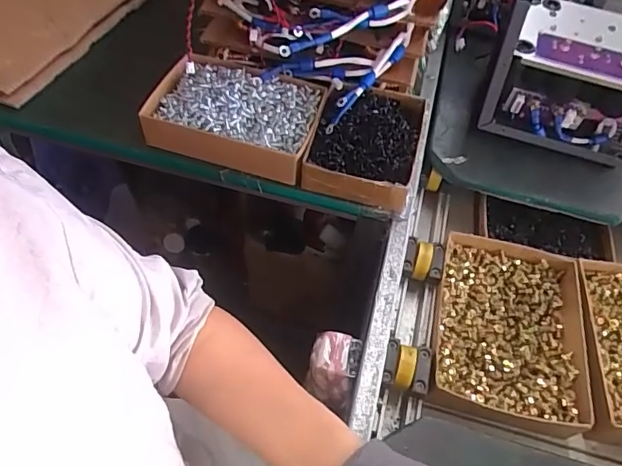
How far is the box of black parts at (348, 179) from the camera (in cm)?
63.4
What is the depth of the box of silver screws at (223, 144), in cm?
64.5
